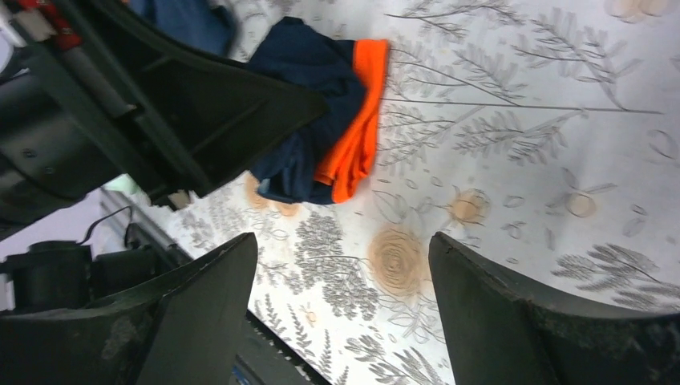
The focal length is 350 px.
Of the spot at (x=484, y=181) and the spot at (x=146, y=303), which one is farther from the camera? The spot at (x=484, y=181).
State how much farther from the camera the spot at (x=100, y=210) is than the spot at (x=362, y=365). Around 436 millimeters.
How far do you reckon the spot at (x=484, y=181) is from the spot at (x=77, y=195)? Around 192 millimeters.
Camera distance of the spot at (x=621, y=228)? Around 132 millimeters.
